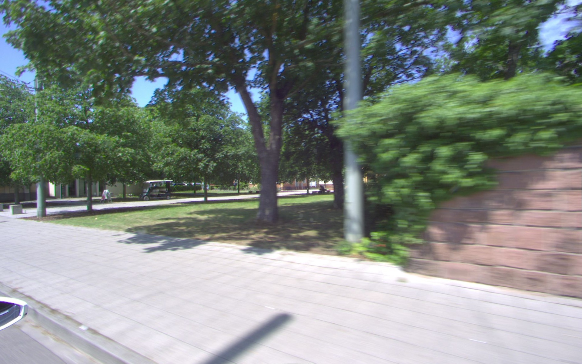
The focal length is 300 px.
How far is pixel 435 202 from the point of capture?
387cm

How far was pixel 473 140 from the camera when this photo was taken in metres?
3.57

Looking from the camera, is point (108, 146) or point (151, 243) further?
point (108, 146)

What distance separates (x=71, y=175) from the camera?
15388mm

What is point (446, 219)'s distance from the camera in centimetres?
381

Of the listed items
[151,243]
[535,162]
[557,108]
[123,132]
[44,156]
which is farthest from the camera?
[123,132]

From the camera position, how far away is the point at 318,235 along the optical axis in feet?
24.5

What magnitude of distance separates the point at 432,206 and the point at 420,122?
1025mm

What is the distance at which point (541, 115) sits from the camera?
10.4 ft

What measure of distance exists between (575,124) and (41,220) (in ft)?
56.8

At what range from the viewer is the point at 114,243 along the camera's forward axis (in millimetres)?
7170

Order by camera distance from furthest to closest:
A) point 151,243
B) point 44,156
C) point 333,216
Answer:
point 44,156 > point 333,216 > point 151,243

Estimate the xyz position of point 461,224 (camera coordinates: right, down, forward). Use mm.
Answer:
(2146, 452, 3754)

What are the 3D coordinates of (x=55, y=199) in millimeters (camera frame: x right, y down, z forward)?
(-22980, 1099, 29028)

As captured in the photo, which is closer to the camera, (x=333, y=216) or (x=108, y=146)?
(x=333, y=216)

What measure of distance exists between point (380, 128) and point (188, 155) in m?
18.7

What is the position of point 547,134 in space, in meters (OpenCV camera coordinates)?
(2.73, -0.54, 3.17)

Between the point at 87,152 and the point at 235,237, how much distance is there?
12.3 m

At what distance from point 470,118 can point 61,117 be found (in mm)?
17196

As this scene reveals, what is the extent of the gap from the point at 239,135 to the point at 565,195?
24.1 metres

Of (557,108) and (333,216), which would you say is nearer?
(557,108)

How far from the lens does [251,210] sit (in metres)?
14.9

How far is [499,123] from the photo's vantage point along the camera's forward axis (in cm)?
335
